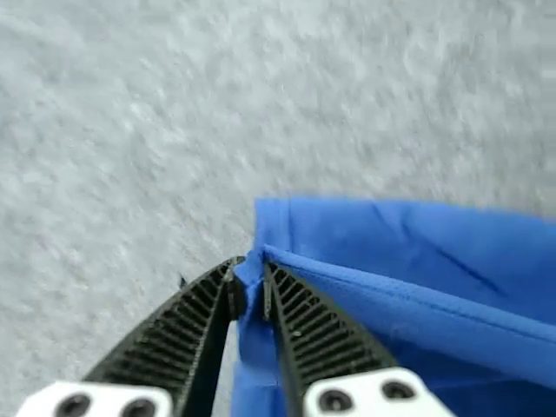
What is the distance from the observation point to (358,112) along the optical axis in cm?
20.0

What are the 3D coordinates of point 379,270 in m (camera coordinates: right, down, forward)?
(0.048, 0.029, 0.172)

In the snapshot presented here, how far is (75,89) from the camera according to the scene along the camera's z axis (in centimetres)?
22.2

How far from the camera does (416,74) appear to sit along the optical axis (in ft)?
0.655

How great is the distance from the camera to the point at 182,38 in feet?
0.717

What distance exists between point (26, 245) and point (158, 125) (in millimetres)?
96

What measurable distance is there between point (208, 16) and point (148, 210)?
11.1cm

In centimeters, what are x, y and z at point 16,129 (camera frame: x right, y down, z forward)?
(-14.2, -4.2, 22.4)

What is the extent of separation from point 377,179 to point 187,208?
9.7 centimetres

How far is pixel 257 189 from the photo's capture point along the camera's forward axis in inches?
7.86

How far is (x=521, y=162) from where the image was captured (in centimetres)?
18.6

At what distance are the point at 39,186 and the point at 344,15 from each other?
7.41 inches

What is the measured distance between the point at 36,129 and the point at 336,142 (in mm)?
166

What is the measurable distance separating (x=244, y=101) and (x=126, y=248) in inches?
3.87

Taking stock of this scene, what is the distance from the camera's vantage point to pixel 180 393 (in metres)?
0.076

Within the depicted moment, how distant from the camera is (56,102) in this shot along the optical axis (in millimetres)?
222

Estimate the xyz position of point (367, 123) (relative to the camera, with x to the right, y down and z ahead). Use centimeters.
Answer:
(4.9, -4.0, 19.9)

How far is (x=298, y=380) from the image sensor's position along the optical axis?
7.8 centimetres
